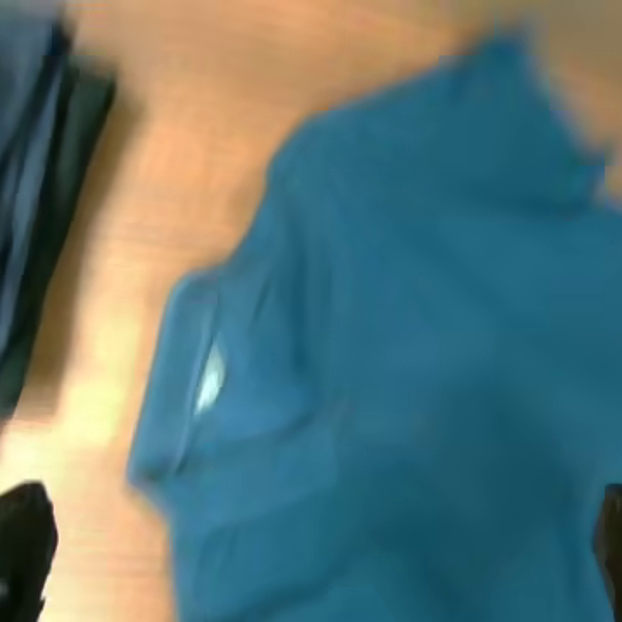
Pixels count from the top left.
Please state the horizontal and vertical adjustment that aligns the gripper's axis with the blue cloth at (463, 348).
right 10.7 centimeters, down 15.0 centimeters
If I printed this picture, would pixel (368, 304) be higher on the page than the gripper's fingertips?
yes
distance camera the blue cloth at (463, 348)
44.6 centimeters
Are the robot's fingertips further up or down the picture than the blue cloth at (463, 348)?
down
